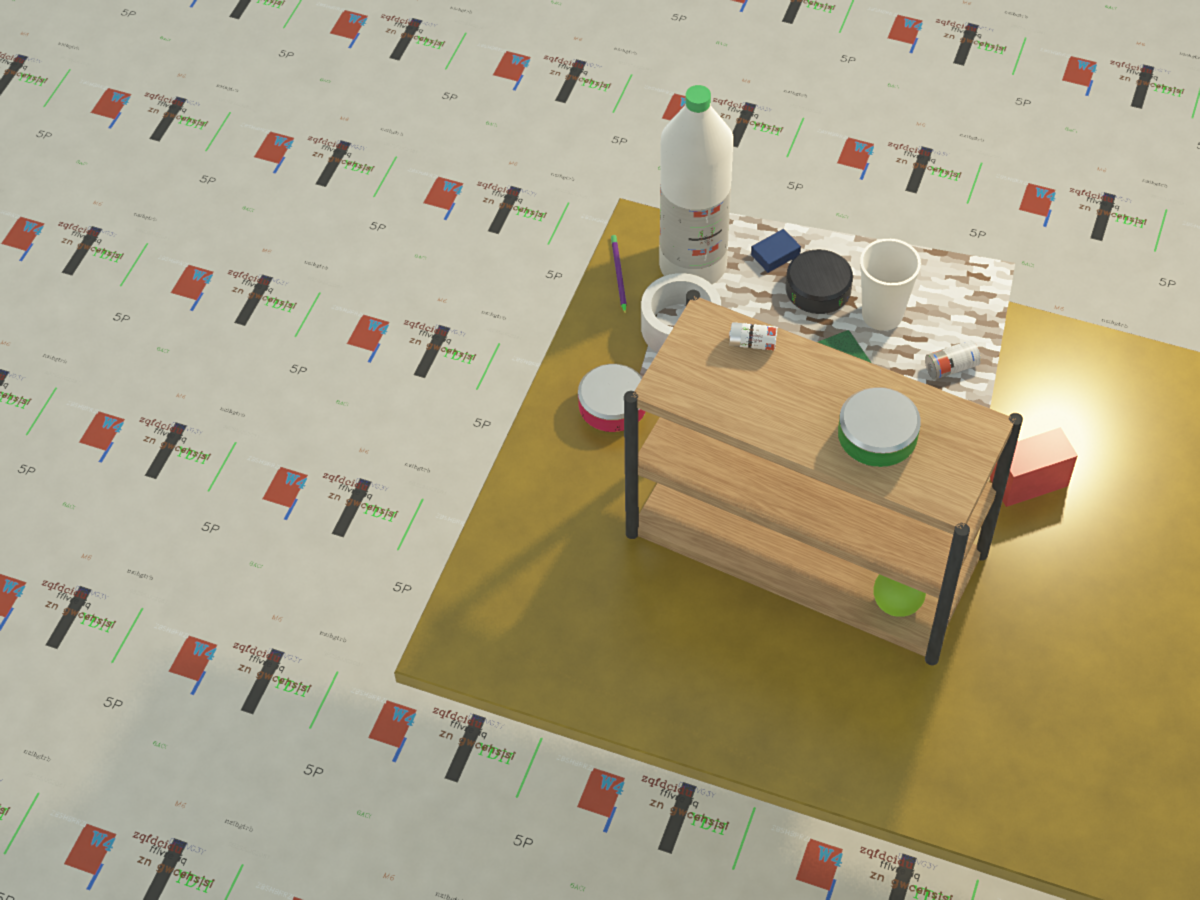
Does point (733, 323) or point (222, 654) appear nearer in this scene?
point (733, 323)

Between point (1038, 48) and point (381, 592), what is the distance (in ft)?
5.83

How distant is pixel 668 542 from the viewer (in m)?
2.47

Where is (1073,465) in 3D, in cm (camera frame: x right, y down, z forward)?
(56.2, 1.8, 248.0)

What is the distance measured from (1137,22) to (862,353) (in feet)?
6.45

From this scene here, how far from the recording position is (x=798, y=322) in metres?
2.66

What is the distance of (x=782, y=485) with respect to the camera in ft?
7.71

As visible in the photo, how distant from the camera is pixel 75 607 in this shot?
138.31 inches

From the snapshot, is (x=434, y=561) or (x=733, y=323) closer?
(x=733, y=323)

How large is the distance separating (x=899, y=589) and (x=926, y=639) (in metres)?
0.07

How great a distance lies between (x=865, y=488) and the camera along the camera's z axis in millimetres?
2188

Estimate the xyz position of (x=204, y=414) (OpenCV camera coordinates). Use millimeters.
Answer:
(-707, -63, 3734)

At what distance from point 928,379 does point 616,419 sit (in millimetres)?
399

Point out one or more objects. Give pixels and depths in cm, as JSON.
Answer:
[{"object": "pen", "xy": [618, 272], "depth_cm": 270.8}, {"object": "cup", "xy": [887, 282], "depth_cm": 265.5}]

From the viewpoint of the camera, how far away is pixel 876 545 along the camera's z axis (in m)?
2.30

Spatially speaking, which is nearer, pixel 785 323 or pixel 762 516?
pixel 762 516

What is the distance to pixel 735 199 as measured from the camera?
400.0cm

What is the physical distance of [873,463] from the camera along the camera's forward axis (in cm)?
219.4
